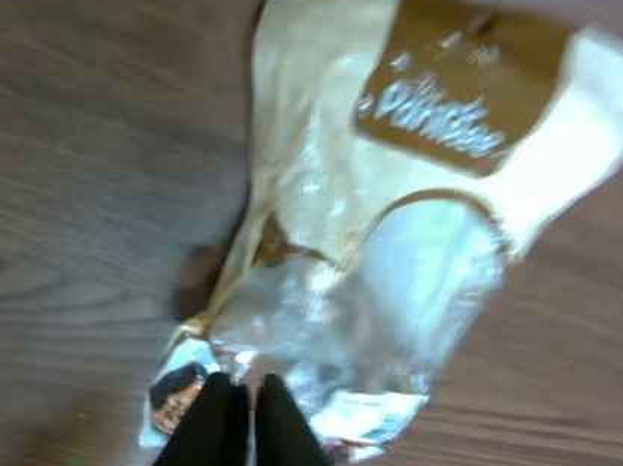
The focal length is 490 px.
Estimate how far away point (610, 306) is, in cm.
23.3
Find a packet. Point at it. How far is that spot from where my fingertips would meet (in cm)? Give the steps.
Where the fingertips would meet: pixel (236, 399), depth ≈ 9.5 cm
Packet: pixel (453, 111), depth ≈ 17.4 cm
Forward = object depth − fingertip depth = 17.4 − 9.5 = 7.9 cm
Right of the fingertips ≈ 7.7 cm
Down from the fingertips ≈ -7.6 cm
Distance = √(forward² + right² + down²) = √(7.9² + 7.7² + (-7.6)²) = 13.4 cm
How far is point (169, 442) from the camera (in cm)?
6.7
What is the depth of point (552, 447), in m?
0.277
